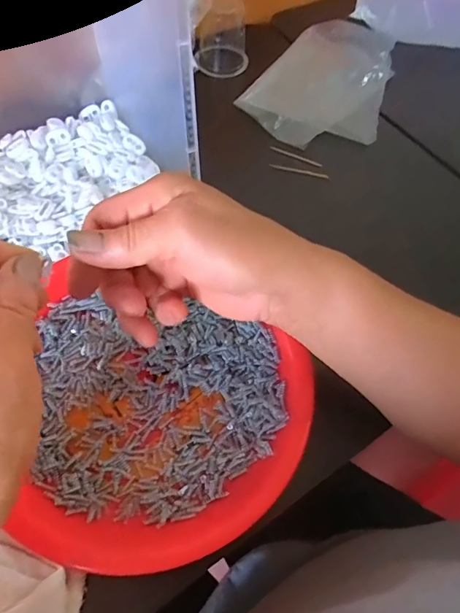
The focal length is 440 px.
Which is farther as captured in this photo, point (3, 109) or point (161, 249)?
point (3, 109)

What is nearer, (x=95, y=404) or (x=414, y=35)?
(x=95, y=404)

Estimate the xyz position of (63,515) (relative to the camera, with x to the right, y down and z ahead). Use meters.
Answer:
(-0.099, 0.125, 0.264)

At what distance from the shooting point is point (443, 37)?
0.567m

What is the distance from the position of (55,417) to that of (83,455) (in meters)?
0.034

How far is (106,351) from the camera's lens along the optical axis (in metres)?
0.324

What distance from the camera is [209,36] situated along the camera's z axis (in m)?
0.503

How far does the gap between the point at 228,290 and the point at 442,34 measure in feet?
1.740

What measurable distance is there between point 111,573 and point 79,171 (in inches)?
12.59

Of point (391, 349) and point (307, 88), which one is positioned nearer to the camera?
point (391, 349)

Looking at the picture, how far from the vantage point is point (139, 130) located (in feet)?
1.330

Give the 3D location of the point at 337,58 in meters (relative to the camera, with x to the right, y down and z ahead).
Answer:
(0.127, -0.293, 0.522)

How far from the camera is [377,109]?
0.492m

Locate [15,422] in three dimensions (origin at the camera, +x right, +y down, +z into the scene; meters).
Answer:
(-0.092, 0.050, 0.190)

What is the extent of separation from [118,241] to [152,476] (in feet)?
0.508

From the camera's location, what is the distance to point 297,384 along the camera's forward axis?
30.9 cm

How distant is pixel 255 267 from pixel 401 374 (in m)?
0.112

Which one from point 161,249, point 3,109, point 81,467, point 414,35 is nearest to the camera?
point 161,249

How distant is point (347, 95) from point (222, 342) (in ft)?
1.159

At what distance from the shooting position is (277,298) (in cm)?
24.3

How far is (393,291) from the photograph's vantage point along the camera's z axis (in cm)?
26.6

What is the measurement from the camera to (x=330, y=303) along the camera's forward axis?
0.245m

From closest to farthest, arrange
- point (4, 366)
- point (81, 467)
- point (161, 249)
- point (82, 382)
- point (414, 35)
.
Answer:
point (4, 366), point (161, 249), point (81, 467), point (82, 382), point (414, 35)
